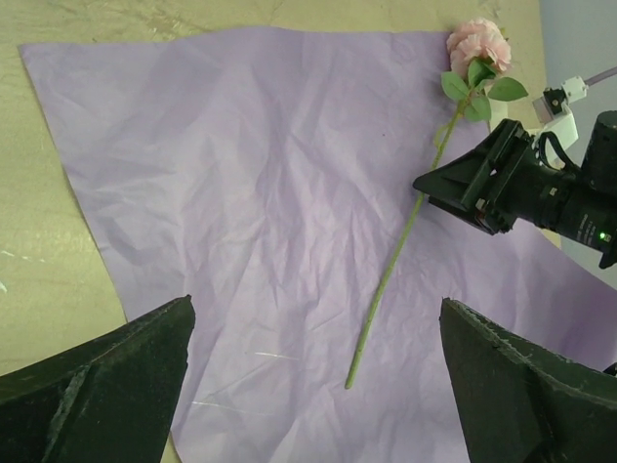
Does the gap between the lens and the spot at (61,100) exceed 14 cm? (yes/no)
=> Yes
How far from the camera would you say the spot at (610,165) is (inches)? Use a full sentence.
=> Looking through the camera, the spot at (610,165) is about 13 in away.
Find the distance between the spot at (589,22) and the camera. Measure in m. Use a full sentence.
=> From where the picture was taken, the spot at (589,22) is about 0.74 m away.
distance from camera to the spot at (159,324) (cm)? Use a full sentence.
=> From the lens, the spot at (159,324) is about 12 cm away.
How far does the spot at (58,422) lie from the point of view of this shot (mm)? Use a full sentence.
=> The camera sees the spot at (58,422) at a depth of 77 mm.
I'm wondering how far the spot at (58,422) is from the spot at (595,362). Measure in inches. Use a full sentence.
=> The spot at (595,362) and the spot at (58,422) sit about 21 in from each other.
